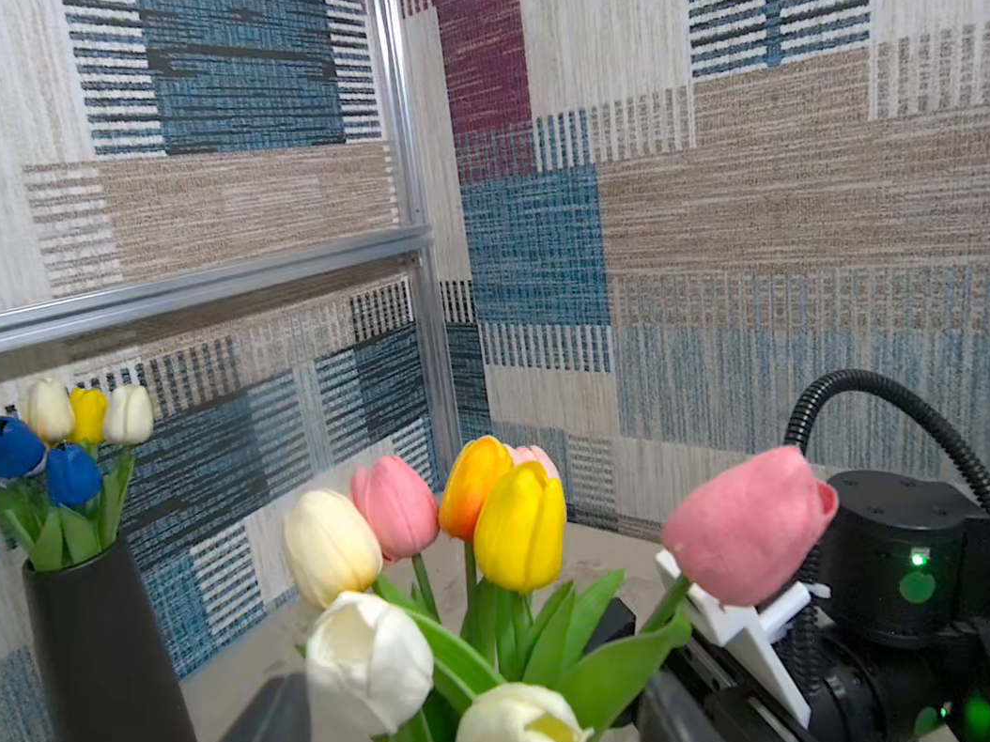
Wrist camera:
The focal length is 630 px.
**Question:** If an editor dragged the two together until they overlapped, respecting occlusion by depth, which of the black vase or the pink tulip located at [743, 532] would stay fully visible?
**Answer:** the pink tulip

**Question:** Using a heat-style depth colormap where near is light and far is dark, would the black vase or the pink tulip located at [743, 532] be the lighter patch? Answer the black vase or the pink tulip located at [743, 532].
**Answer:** the pink tulip

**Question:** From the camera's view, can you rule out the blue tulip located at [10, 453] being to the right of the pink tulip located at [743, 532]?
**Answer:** yes

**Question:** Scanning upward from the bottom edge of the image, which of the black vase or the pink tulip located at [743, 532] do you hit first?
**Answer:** the black vase

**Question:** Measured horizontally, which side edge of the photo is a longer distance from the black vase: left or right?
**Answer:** right

